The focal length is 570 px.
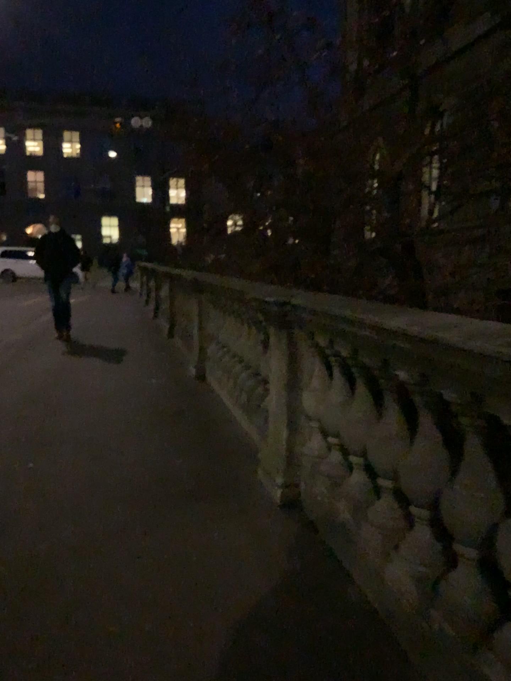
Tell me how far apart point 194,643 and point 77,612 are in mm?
476

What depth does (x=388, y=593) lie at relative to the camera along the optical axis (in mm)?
1903

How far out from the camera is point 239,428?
403cm

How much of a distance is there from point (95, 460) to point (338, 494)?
1.70m

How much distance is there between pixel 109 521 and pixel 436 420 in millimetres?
1700

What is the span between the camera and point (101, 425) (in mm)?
4180

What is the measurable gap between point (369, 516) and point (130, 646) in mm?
966

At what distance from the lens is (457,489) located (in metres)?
1.66

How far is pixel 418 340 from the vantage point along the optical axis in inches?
61.3

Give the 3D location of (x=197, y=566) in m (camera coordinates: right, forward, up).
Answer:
(-0.23, 2.33, -0.95)

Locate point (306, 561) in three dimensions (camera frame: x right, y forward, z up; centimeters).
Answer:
(21, 233, -93)

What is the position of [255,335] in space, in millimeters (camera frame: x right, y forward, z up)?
(8, 4094, -16)

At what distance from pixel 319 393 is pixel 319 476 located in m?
0.38

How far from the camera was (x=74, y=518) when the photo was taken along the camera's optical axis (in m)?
2.77

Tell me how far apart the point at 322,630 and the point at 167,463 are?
5.69ft

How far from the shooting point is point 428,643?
5.52 feet

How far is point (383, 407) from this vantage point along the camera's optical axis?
7.02ft

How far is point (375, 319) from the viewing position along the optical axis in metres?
1.79
